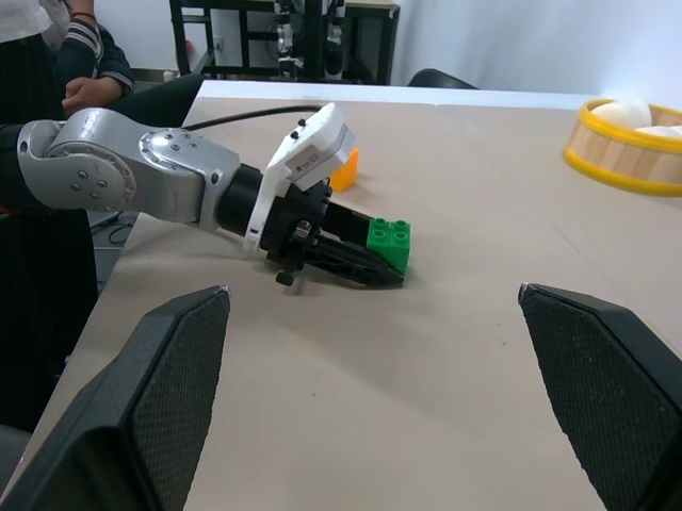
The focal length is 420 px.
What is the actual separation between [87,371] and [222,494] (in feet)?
0.356

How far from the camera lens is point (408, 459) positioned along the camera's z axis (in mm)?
201

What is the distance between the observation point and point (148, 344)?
0.067 metres

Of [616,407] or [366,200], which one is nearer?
[616,407]

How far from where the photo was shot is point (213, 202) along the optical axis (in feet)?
0.902

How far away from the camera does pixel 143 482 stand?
6.0cm

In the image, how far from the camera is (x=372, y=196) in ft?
1.380

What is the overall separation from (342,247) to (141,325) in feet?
0.723

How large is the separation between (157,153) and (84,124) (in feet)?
0.151

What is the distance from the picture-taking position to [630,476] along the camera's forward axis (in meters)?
0.065

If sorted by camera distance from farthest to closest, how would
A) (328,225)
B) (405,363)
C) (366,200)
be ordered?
(366,200) → (328,225) → (405,363)

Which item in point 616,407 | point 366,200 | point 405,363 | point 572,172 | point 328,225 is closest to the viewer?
point 616,407

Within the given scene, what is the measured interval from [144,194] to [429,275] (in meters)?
0.209

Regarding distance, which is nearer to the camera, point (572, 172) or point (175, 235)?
point (175, 235)

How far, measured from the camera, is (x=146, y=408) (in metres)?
0.060

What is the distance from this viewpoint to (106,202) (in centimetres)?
26.4

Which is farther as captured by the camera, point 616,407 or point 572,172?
point 572,172

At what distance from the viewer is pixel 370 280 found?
0.985 feet

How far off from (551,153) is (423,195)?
10.02 inches

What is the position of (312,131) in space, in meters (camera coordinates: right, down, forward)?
(-0.013, -0.069, 0.237)

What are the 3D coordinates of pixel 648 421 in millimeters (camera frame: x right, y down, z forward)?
(46, 25, 61)

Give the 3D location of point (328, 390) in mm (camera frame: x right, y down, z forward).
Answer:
(-4, 75, 231)

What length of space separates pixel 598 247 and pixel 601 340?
0.359 meters
